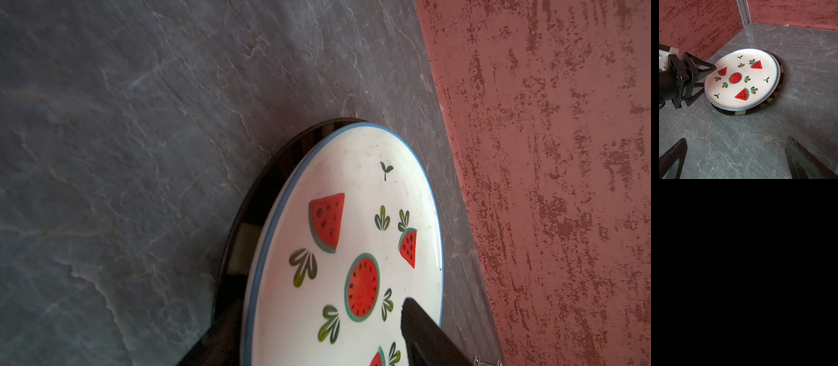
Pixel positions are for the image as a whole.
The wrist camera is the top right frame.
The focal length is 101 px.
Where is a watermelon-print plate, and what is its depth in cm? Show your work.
Position in the image: (740, 79)
Edge pixels: (706, 97), (776, 62)
Size in pixels = sqrt((776 - 706)**2 + (97 - 62)**2) = 78 px
Actual size ~ 20.0 cm
Depth = focal length * actual size / size in pixels = 101 * 20.0 / 78 = 25.9 cm
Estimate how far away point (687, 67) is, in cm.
20.0
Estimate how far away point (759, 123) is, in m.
0.229
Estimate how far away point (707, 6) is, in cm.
42.9
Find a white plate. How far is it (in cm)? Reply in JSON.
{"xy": [778, 75], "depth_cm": 23.7}
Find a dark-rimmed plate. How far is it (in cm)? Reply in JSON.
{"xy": [737, 112], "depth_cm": 23.3}
